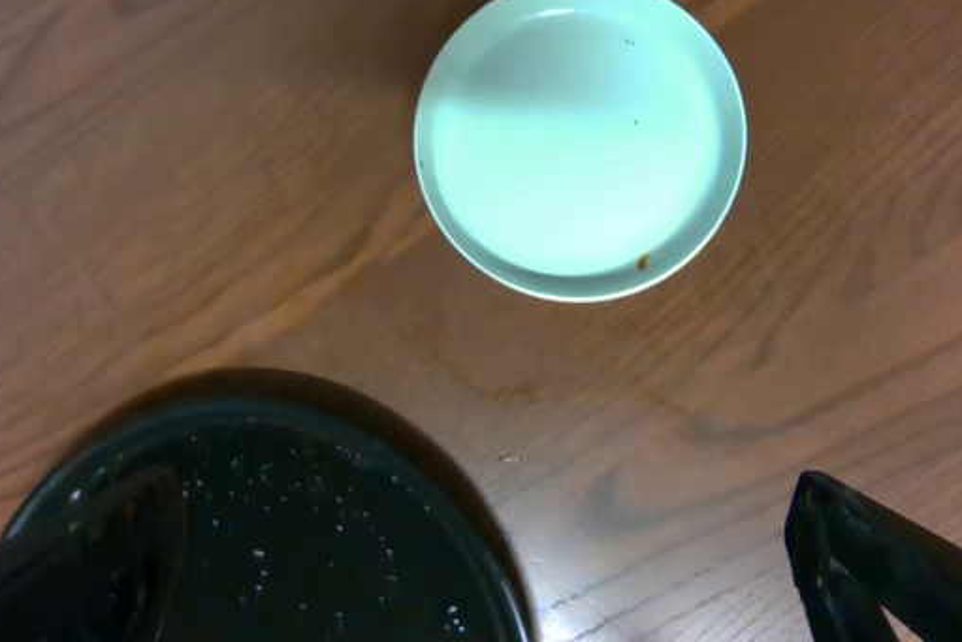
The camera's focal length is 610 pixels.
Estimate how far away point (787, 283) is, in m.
0.354
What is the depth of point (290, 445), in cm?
37.7
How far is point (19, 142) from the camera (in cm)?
42.1
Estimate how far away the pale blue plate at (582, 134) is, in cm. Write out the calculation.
Real size: about 19.1 cm
Opposite edges: (415, 139), (746, 139)
Apparent size = 746 - 415 = 331 px
Depth = focal length * real size / apparent size = 610 * 19.1 / 331 = 35.2 cm
